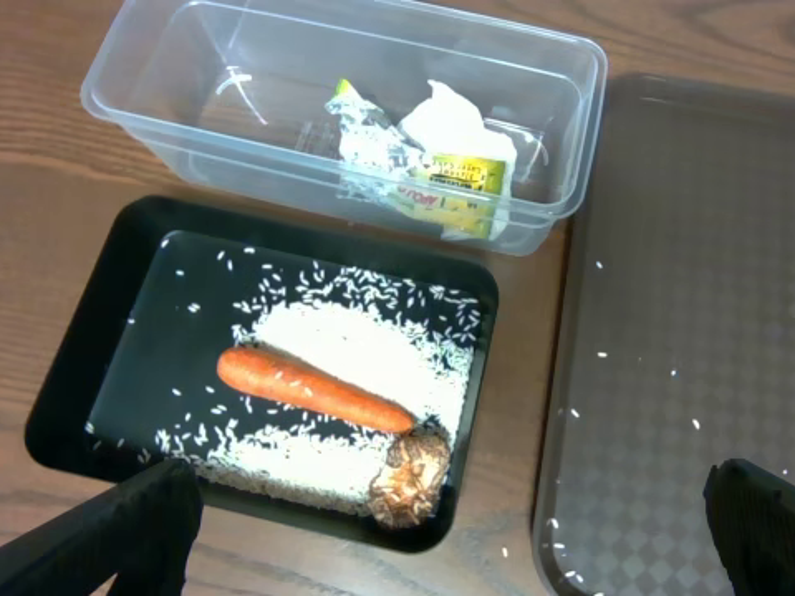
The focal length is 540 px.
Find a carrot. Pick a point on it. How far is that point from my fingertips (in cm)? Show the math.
Where the fingertips would meet: at (452, 488), depth ≈ 9.5 cm
Carrot: at (267, 374), depth ≈ 35.1 cm
Forward = object depth - fingertip depth = 35.1 - 9.5 = 25.6 cm
Right of the fingertips ≈ -12.3 cm
Down from the fingertips ≈ 1.6 cm
Distance = √(forward² + right² + down²) = √(25.6² + (-12.3)² + 1.6²) = 28.4 cm
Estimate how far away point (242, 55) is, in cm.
43.8
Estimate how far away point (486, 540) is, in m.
0.351
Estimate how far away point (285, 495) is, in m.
0.354
